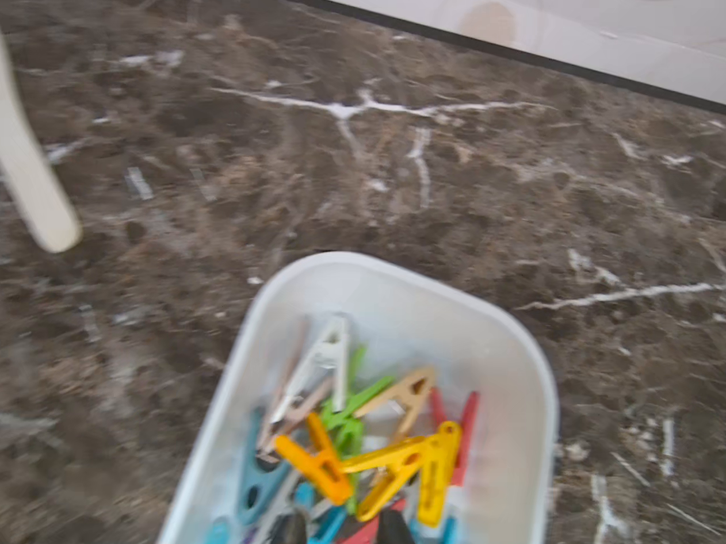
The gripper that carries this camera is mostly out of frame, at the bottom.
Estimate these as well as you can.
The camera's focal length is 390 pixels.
Q: left or right of the jaws: the white storage box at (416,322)
A: right
Q: Quick one: fingertip distance to the yellow clothespin at (412,386)? No need to be exact.
A: ~6in
Q: The blue clothespin at (259,485) — how far ahead of the fingertips along the approach axis? No need to be exact.
A: ~4in
Q: Can you see if the blue clothespin at (259,485) is left of the fingertips? Write 1 for yes and 0 for no.
A: 1
Q: Would moving the gripper 14in in its pointing direction leave it still before the white storage box? Write 1 for yes and 0 for no.
A: 0
